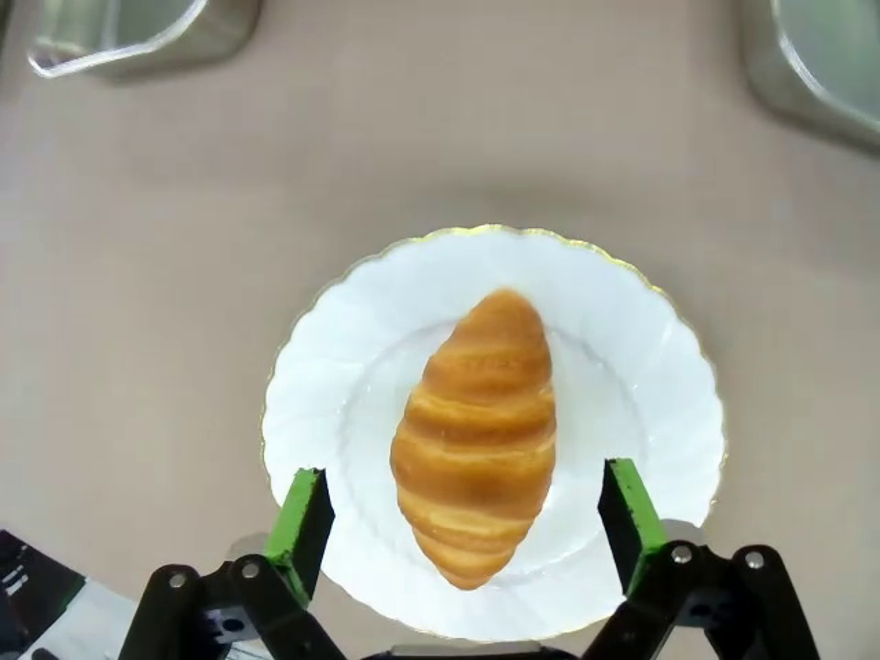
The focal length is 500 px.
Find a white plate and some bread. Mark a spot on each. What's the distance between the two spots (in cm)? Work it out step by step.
White plate: at (624, 351), depth: about 20.0 cm
Bread: at (477, 426), depth: about 18.6 cm
Gap across the image: about 7.0 cm
Depth gap = 20.0 - 18.6 = 1.4 cm
Straight-line distance = sqrt(gap across the image^2 + depth gap^2) = sqrt(7.0^2 + 1.4^2) = 7.1 cm
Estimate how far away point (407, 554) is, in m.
0.24
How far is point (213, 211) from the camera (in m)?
0.23
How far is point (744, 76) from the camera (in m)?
0.17
